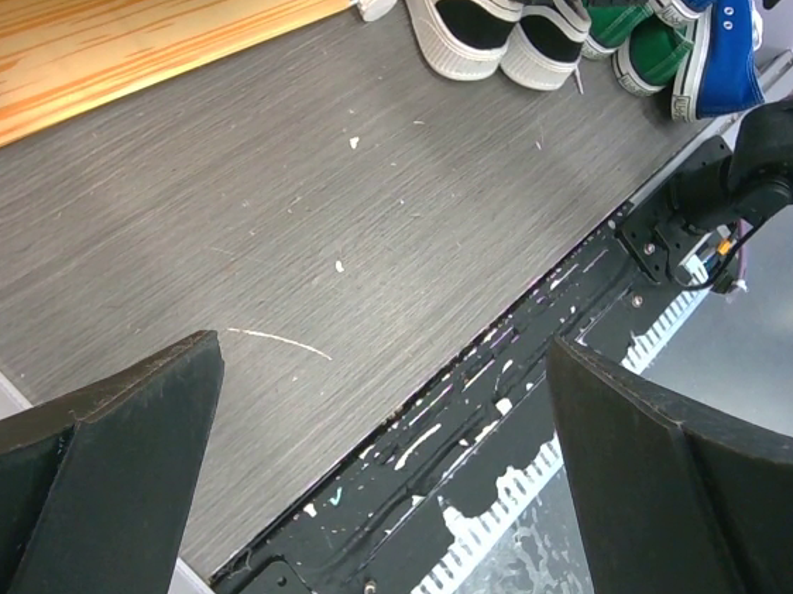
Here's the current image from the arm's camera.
Query: To pick up the green shoe @ (649,58), how wide is it across?
A. 2.4 inches
B. 9.2 inches
C. 3.7 inches
D. 5.9 inches
Result: A.
